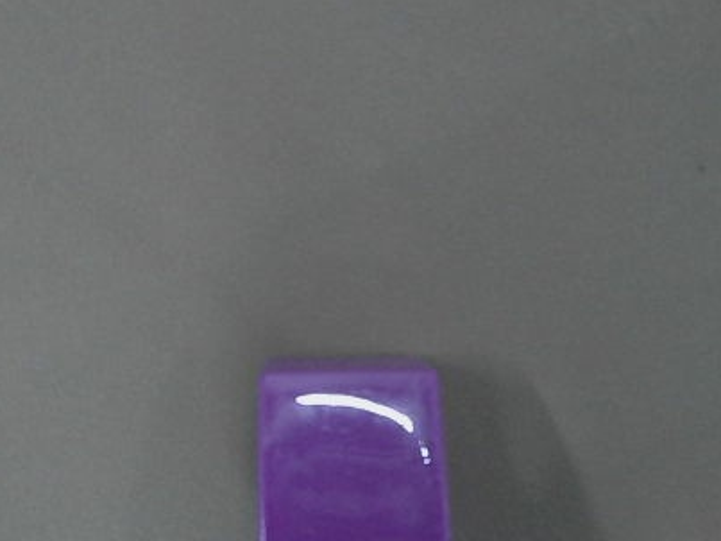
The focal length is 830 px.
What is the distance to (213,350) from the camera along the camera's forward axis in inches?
6.57

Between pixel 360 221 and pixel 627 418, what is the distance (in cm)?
6.7

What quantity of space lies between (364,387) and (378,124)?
0.191 feet

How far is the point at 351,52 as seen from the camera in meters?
0.168

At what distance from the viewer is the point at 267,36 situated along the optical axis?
0.167 m

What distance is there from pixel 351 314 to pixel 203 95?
2.08 inches

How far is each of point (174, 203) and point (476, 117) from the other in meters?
0.063

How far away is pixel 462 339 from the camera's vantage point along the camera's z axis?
0.170 meters

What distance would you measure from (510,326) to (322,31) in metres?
0.070

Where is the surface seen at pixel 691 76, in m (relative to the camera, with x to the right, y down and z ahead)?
(0.065, -0.038, 0.172)

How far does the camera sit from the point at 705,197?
0.565 ft

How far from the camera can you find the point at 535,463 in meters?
0.171

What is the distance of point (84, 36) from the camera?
0.164 m

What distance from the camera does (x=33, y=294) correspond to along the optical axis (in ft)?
0.539

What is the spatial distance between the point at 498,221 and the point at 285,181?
0.142 ft

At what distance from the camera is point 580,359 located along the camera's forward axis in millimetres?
171

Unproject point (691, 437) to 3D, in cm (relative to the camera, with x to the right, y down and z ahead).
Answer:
(6.7, 3.4, 17.3)

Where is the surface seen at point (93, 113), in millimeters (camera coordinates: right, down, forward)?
(-53, -31, 165)
